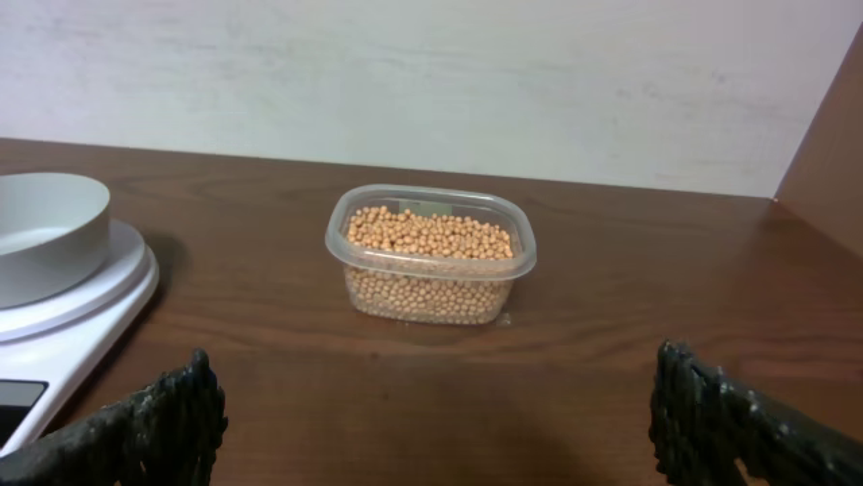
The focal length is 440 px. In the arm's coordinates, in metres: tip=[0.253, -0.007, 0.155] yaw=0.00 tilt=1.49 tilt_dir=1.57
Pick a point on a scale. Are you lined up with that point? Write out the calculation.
Scale: pixel (61, 331)
Where the gripper would land, going straight down: below the image
Error right in the image ≈ -0.233 m
Error up in the image ≈ 0.151 m
Image right, in the arm's axes = (cos(yaw), sin(yaw)) = (cos(0.00), sin(0.00)) = (1.000, 0.000)
Image up, in the arm's axes = (-sin(yaw), cos(yaw)) = (0.000, 1.000)
Move = error right · image right + error up · image up = -0.233 · (1.000, 0.000) + 0.151 · (0.000, 1.000) = (-0.233, 0.151) m
New position = tip + move = (0.253, -0.007) + (-0.233, 0.151) = (0.020, 0.144) m
Distance to move = √((-0.233)² + 0.151²) = 0.278 m
Lined up (within 0.02 m)? 0.278 ≥ 0.02, so no
